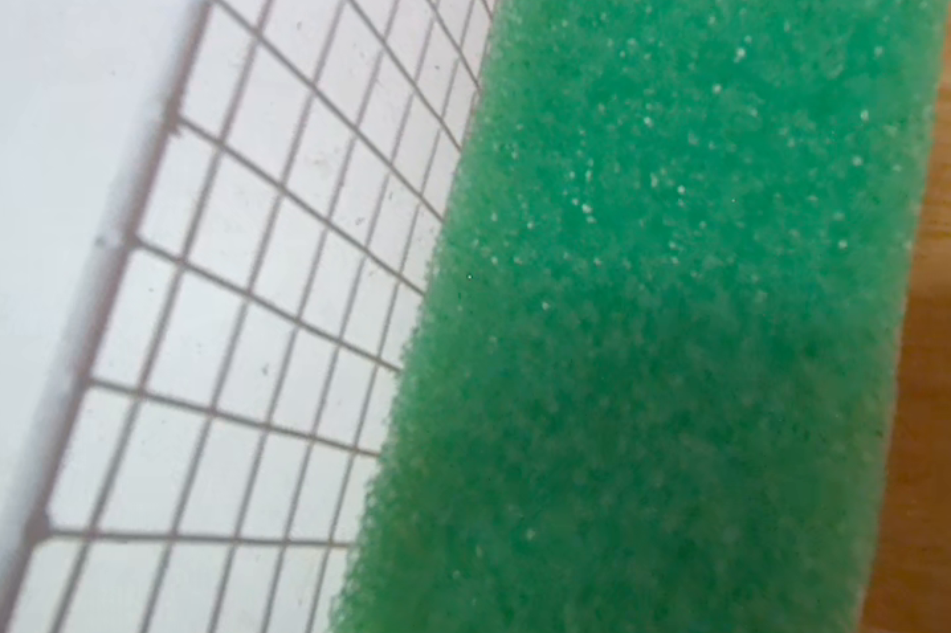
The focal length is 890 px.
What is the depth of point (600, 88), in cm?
13.7
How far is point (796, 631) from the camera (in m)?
0.108
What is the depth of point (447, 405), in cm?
12.7
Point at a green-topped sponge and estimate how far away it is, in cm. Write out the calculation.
Pixel: (641, 366)
Endpoints: (410, 345), (893, 413)
Size in the image = sqrt((893 - 410)^2 + (413 - 345)^2) = 488 px
True size ≈ 6.6 cm
Distance from the camera = focal length * true size / size in the image = 890 * 6.6 / 488 = 12.0 cm
